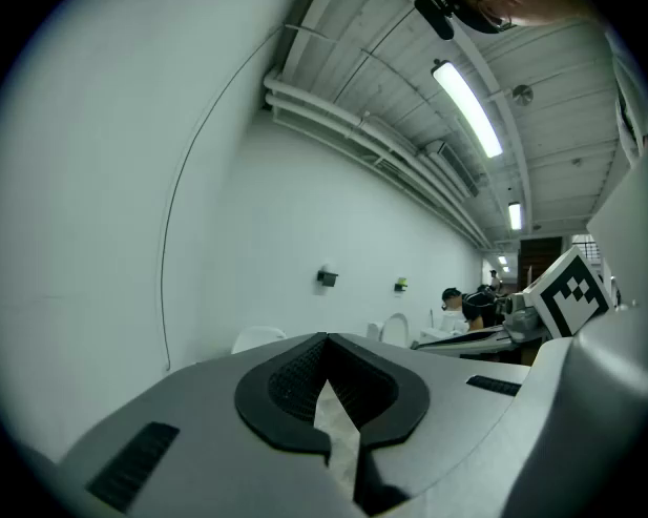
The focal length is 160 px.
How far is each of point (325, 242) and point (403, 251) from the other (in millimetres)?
1287

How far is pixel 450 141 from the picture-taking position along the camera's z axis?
1.41m

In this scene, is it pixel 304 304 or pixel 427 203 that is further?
pixel 427 203

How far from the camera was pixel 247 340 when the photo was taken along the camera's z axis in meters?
0.96

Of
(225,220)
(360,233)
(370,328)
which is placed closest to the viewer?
(225,220)

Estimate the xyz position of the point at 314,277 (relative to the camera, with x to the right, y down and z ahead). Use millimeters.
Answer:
(-94, 189, 1567)

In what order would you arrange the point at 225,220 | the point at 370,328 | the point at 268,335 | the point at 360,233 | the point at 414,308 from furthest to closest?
the point at 414,308
the point at 360,233
the point at 370,328
the point at 225,220
the point at 268,335

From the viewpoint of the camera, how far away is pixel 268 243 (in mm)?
1363

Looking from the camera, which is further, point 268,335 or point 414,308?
point 414,308

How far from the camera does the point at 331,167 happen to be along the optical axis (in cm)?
163.4

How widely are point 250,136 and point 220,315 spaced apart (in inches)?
67.04

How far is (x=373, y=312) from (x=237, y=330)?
154.7cm

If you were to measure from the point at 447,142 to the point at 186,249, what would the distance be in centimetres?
287.3

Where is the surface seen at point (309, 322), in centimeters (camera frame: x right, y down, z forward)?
(-14.8, 63.8, 154.1)

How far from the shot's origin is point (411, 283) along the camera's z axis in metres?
2.27

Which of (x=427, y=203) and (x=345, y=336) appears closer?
(x=345, y=336)

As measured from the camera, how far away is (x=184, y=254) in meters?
0.75

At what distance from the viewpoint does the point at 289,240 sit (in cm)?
144.8

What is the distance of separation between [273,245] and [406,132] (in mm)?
2044

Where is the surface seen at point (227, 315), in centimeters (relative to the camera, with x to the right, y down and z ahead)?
(-82.8, 49.2, 120.3)

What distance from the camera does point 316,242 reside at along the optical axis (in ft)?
5.15

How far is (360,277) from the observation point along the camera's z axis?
1820 millimetres

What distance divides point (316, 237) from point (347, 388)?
1.52 metres
